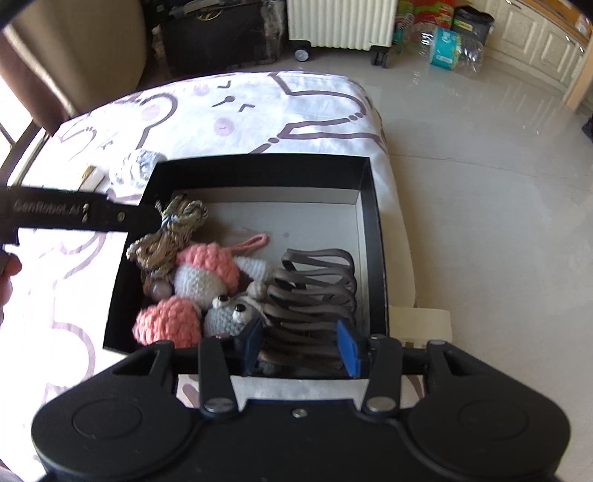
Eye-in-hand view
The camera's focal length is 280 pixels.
**Depth of the point at (473, 69) from the viewer?
A) 72.7 cm
B) 40.0 cm**
A

**Along the viewing direction, how far away is the point at (88, 176)?
A) 28.9 cm
B) 14.8 cm**
A

**I want to know how far the point at (123, 54) is from the camera.
A) 56.8 cm
B) 13.1 cm
C) 6.3 cm
D) 27.3 cm**
A

**Which is nearest the camera out of the point at (454, 43) and the point at (370, 393)?
A) the point at (370, 393)
B) the point at (454, 43)**
A

**Which one is closer to the lens, the point at (310, 456) or the point at (301, 51), in this image?
A) the point at (310, 456)
B) the point at (301, 51)**
A

